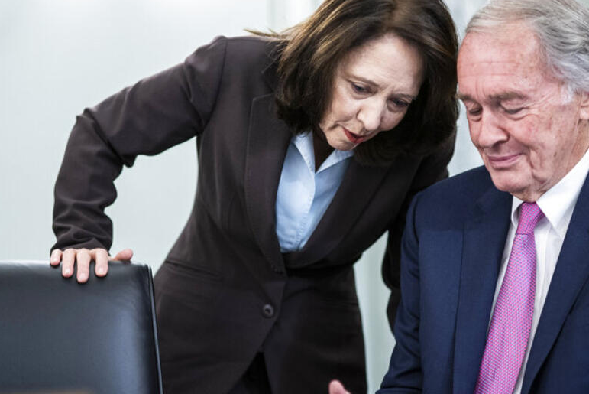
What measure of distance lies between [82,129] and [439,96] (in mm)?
734

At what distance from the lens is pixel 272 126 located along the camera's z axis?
1.97 metres

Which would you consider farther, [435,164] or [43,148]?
[43,148]

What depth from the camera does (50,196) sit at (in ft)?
11.8

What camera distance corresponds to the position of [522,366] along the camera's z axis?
5.08ft

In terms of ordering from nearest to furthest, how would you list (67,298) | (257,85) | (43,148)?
(67,298)
(257,85)
(43,148)

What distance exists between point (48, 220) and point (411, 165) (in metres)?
1.96

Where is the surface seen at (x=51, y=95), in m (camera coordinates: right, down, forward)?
(-0.91, -0.38, 3.60)

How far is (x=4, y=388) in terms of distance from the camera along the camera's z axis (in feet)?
4.48

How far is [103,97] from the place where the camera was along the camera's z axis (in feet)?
11.9

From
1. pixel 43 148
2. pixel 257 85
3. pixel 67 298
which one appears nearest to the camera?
pixel 67 298

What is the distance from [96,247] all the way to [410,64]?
0.66 m

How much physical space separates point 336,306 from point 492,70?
2.37 ft

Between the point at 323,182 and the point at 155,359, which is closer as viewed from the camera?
the point at 155,359

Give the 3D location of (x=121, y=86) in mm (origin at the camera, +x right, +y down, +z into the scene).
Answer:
(-650, -417, 3623)

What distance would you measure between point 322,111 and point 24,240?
206cm

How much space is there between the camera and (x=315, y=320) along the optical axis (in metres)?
2.03

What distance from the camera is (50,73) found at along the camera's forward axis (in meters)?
3.60

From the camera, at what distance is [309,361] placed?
2.01 meters

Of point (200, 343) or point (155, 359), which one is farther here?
point (200, 343)

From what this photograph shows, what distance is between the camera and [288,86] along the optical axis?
1.87m

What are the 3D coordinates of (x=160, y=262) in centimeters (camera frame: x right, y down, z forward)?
(-52, 25, 369)

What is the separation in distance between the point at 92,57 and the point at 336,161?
74.7 inches
